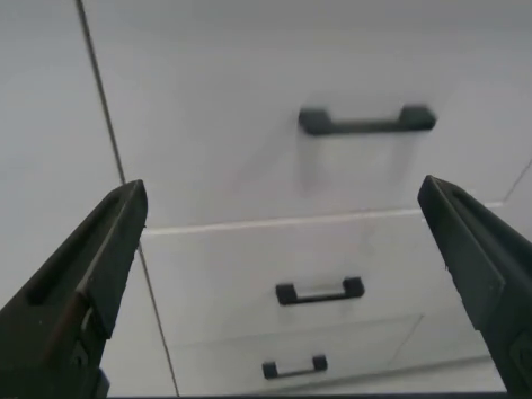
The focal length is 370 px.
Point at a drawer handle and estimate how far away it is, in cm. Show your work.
Position in the image: (415, 120)
Edge pixels: (299, 122), (435, 118)
Apparent size = sqrt((435 - 299)^2 + (122 - 118)^2) = 136 px
True size: about 11.5 cm
Depth = focal length * true size / apparent size = 370 * 11.5 / 136 = 31.3 cm
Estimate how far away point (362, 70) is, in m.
0.283
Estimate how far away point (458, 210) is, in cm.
10.6
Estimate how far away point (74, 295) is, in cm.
8.0
